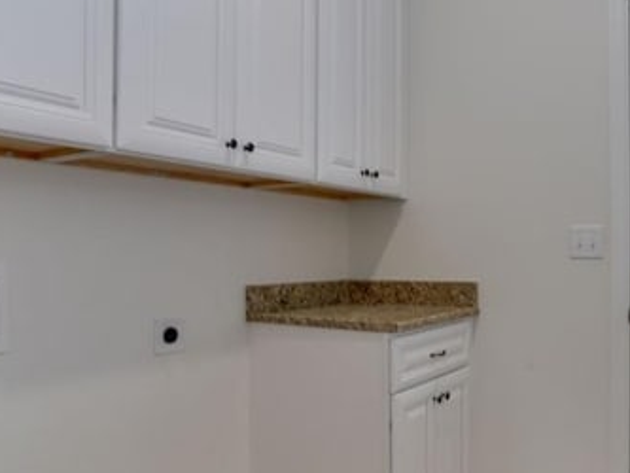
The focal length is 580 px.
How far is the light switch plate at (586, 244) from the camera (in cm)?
217.6
